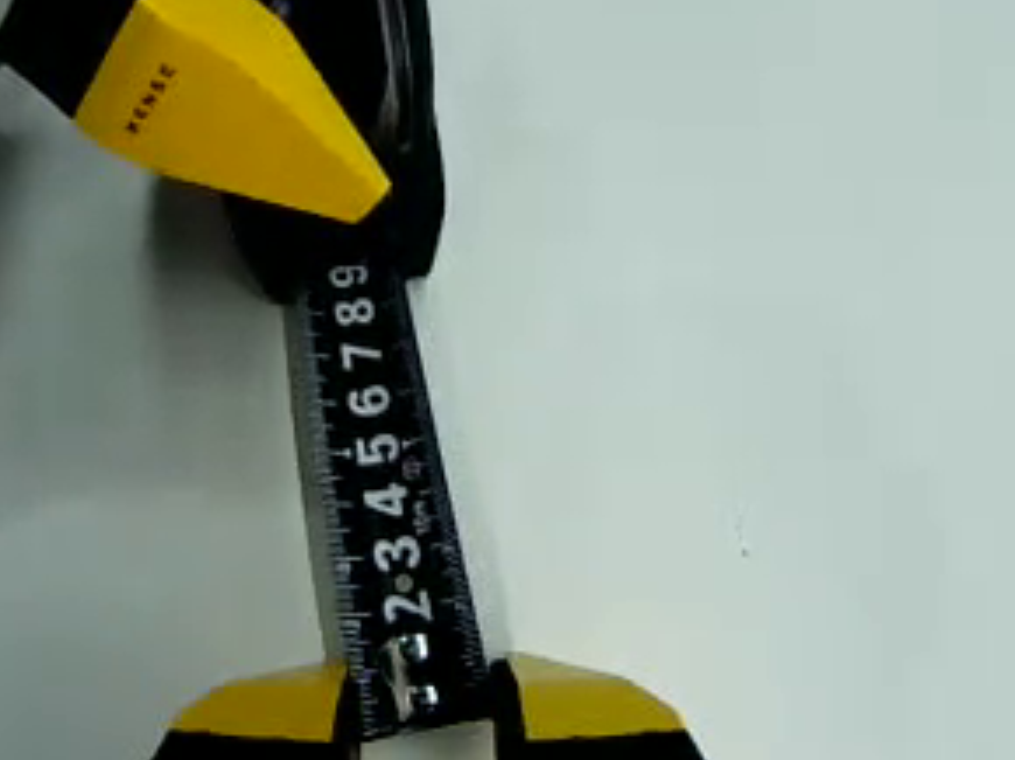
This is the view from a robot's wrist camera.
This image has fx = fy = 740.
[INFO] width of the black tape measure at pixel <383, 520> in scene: 2.3 cm
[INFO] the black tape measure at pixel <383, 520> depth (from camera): 11.9 cm
